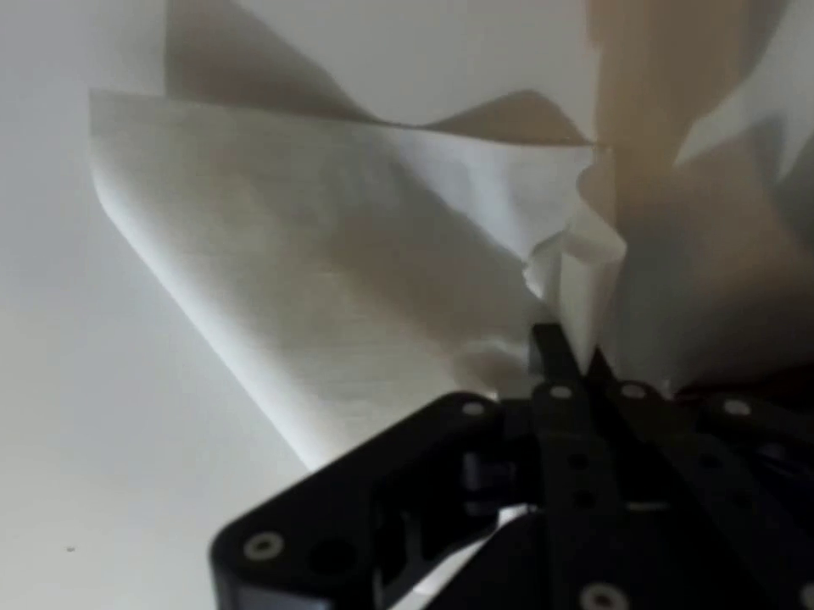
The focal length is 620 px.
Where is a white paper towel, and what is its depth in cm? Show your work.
Location: (348, 242)
Endpoints: (155, 274), (601, 324)
Apparent span = √((601 - 155)² + (324 - 274)²) = 449 px
Actual span ≈ 10.7 cm
Depth = focal length × actual span / apparent span = 620 × 10.7 / 449 = 14.8 cm
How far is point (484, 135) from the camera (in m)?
0.154
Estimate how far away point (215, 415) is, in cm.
16.8
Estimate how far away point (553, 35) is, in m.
0.149
